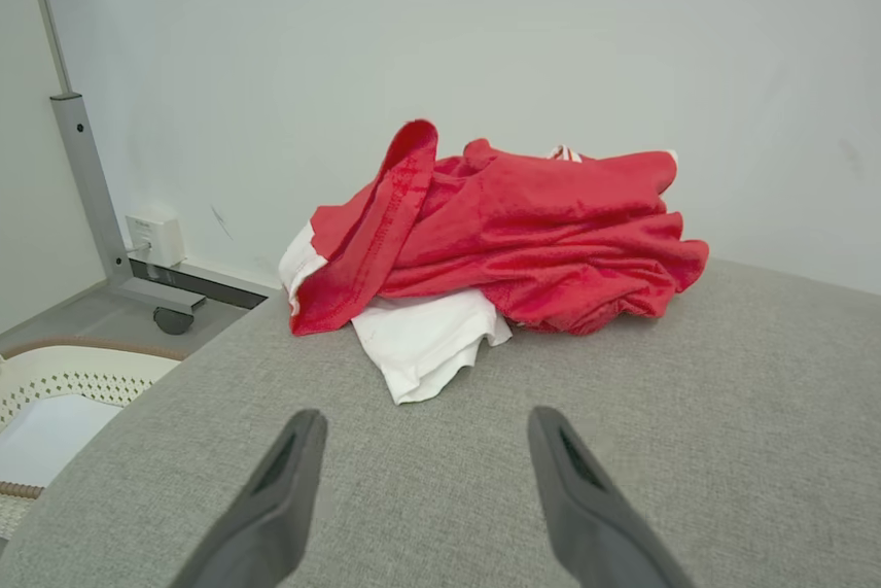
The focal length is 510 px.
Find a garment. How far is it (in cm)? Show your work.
Pixel: (550, 231)
Opposite edges: (309, 227), (681, 226)
Apparent size = √((681 - 309)² + (227 - 226)²) = 372 px
Physical size ≈ 22.4 cm
Depth = focal length × physical size / apparent size = 510 × 22.4 / 372 = 30.7 cm
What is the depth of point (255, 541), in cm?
7.2
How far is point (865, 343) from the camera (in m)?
0.303
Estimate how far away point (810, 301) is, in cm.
34.8
